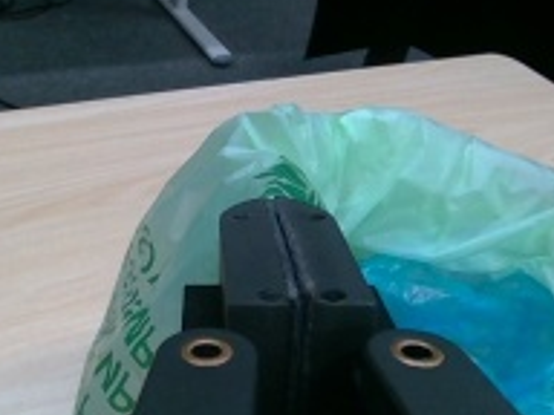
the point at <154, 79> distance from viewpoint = 71.5 in.
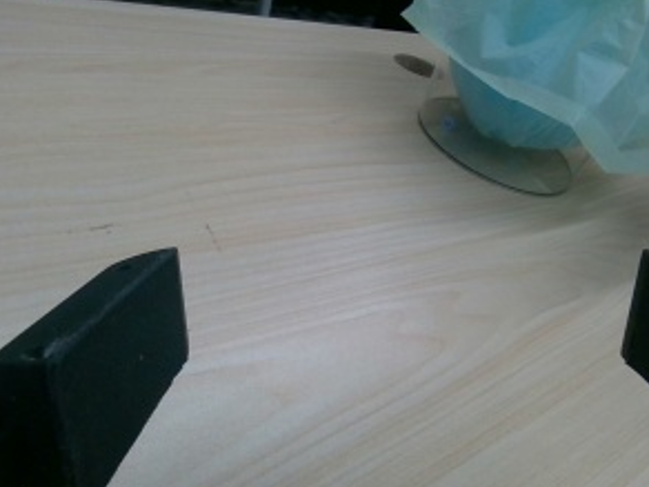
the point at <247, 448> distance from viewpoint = 6.6 in.
